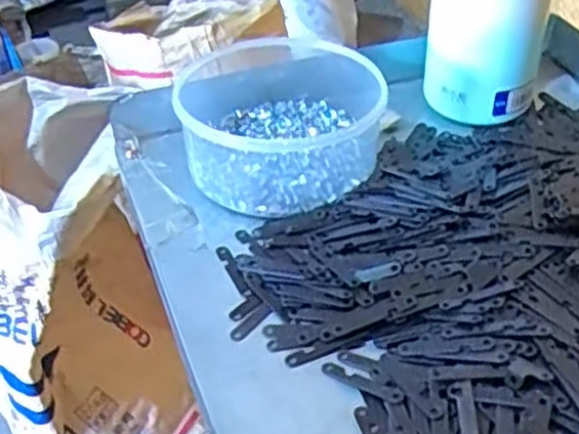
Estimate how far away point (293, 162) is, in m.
0.566
